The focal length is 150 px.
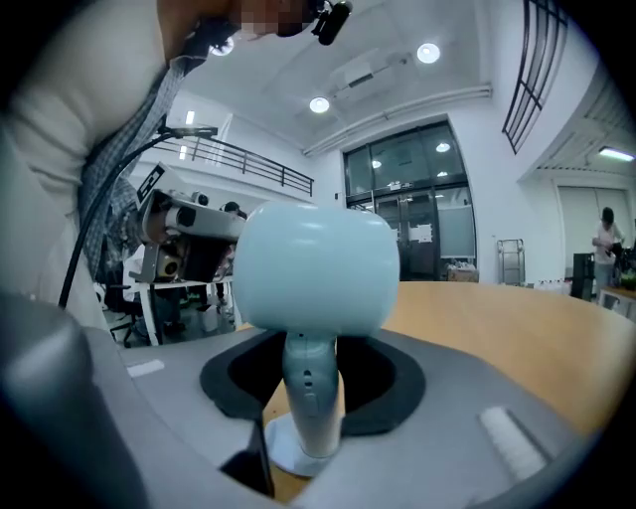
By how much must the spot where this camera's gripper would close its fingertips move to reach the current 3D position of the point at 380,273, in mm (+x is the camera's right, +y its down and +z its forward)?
(78, -28, 59)

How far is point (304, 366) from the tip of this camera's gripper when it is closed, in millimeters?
95

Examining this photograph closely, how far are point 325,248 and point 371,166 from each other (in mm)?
4302

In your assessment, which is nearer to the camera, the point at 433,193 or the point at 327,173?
the point at 433,193

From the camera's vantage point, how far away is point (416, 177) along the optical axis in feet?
9.426

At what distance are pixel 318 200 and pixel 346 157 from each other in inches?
60.78

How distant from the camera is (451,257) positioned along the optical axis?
2.462 metres

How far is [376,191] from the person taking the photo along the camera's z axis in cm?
343.1

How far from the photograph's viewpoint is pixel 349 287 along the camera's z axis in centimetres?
16.5

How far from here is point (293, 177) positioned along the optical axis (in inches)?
153.32

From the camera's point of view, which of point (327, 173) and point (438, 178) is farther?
point (327, 173)

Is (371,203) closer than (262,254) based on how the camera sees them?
No

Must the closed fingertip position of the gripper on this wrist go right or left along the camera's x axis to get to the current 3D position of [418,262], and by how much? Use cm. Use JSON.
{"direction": "right", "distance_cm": 215.7}

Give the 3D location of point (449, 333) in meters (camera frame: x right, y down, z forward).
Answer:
(0.299, 0.186, 0.252)

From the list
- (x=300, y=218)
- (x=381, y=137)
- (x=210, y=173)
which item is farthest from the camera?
(x=381, y=137)

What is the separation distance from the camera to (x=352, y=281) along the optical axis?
0.165 meters

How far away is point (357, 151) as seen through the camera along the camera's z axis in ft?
12.376

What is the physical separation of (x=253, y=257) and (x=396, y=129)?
4478 mm

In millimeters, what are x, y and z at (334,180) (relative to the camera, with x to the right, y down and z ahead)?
(446, -2005, 3963)

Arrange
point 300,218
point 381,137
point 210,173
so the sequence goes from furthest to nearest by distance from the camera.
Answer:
point 381,137
point 210,173
point 300,218

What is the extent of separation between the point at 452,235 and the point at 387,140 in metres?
2.866

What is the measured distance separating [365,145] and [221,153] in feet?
11.892

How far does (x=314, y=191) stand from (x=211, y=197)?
2936 mm

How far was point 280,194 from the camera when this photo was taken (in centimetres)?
338.7

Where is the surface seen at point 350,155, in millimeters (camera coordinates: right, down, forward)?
(937, -2839, 3936)

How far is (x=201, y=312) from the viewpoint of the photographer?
45.43 inches

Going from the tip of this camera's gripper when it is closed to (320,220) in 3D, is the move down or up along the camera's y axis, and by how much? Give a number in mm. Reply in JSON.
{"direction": "up", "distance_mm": 89}
